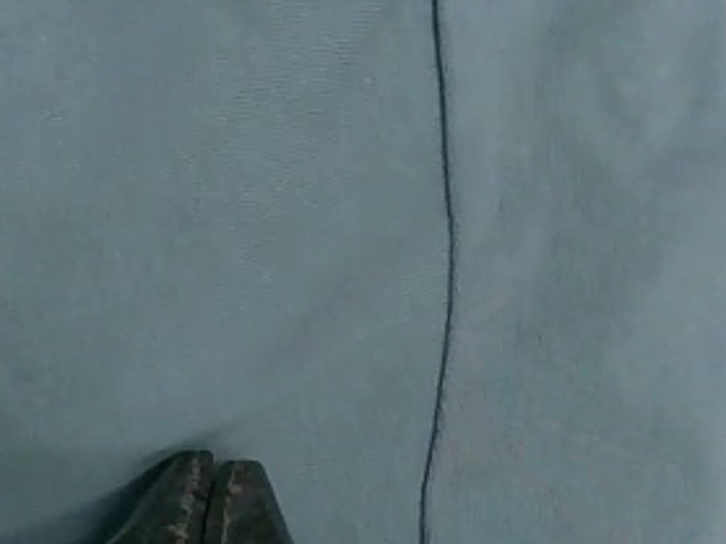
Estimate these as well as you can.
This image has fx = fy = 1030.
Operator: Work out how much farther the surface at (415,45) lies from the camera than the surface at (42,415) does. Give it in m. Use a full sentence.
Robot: In this image, the surface at (415,45) is behind the surface at (42,415) by roughly 0.043 m.
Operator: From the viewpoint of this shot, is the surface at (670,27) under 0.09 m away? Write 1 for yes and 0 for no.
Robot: 0
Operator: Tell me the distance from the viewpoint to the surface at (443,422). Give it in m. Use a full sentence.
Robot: Measured from the camera, the surface at (443,422) is 0.170 m away.
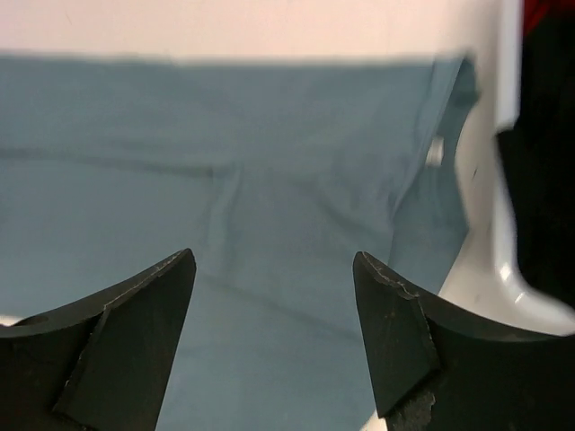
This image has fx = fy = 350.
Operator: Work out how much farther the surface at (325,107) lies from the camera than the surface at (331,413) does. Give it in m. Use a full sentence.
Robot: In this image, the surface at (325,107) is behind the surface at (331,413) by roughly 0.077 m.
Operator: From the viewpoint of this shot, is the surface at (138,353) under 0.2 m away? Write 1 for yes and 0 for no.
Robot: 1
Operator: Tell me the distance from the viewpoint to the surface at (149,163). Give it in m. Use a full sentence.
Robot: Measured from the camera, the surface at (149,163) is 0.448 m away.
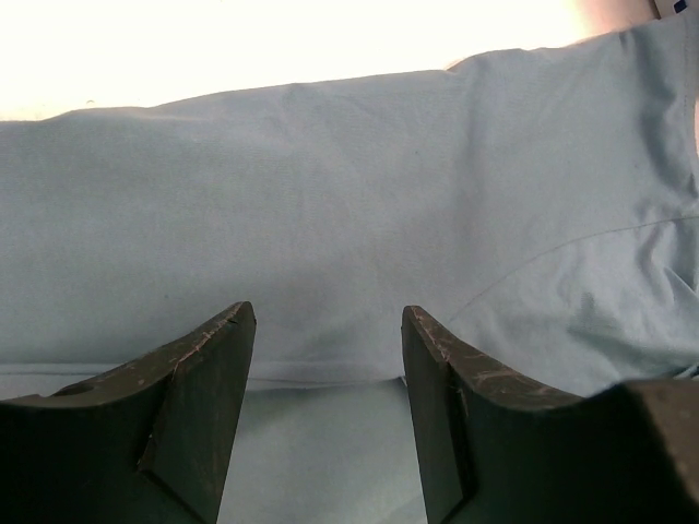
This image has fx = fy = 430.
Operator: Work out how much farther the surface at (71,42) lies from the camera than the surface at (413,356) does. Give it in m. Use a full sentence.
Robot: In this image, the surface at (71,42) is behind the surface at (413,356) by roughly 0.056 m.
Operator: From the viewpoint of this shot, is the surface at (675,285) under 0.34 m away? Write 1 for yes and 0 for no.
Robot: 1
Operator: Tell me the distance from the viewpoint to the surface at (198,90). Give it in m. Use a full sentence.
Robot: Measured from the camera, the surface at (198,90) is 0.196 m away.
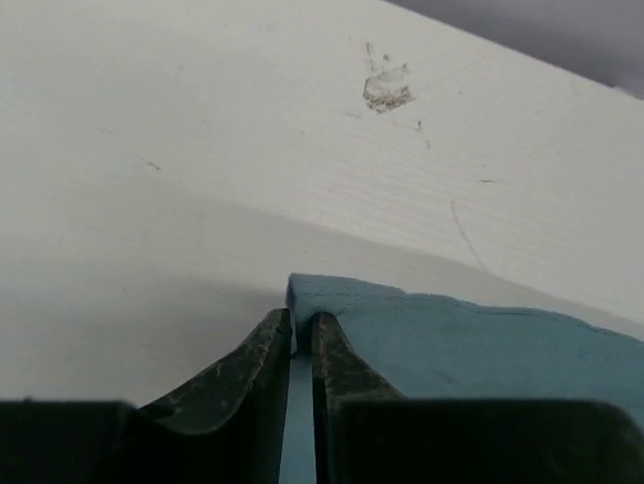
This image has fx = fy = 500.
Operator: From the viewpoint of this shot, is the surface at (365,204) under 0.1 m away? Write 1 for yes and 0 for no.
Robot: 0
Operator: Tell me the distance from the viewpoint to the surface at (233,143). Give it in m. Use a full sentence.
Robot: Measured from the camera, the surface at (233,143) is 0.238 m away.
